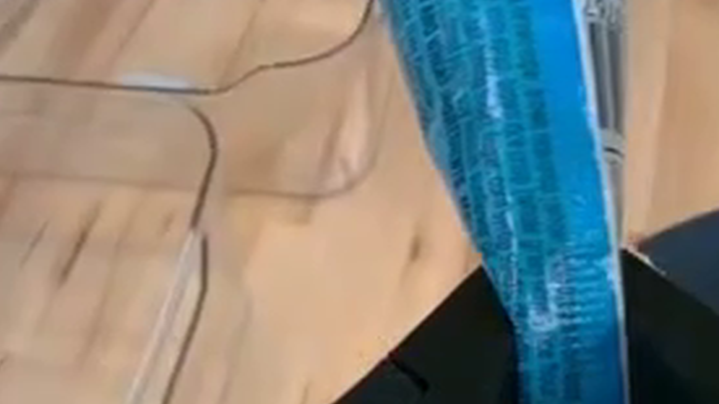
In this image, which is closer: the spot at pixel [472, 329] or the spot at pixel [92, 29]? The spot at pixel [472, 329]
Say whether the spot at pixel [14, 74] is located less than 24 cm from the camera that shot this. No
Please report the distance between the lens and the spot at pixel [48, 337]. About 39.0 cm
